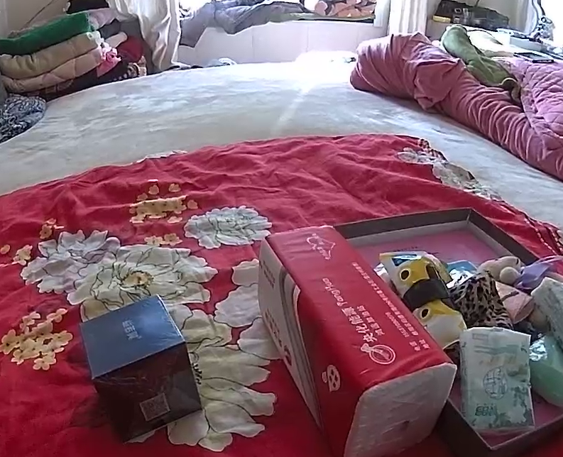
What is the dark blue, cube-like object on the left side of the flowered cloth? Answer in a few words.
A small box
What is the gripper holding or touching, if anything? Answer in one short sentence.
No gripper is visible, and nothing is seen being held or touched by one.
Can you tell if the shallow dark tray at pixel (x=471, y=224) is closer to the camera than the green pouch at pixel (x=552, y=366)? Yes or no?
No
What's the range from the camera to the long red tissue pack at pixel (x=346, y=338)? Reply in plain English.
Looks like 263 millimeters.
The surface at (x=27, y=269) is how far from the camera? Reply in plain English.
Estimated at 520 millimeters.
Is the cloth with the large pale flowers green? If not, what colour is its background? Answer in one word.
Red
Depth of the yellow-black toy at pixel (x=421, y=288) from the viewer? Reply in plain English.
Roughly 343 millimeters from the viewpoint.
